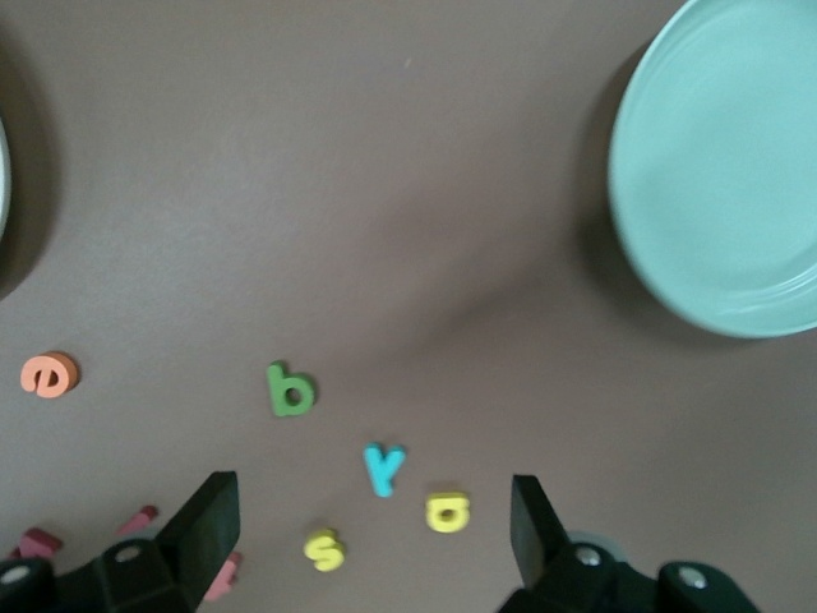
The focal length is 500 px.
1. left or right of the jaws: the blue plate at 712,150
right
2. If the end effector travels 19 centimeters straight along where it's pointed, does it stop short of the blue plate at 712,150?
No.
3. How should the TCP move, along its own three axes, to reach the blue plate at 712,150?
Right by 18.2 centimeters; up by 13.5 centimeters; forward by 12.7 centimeters.
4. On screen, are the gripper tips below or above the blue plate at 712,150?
Below.
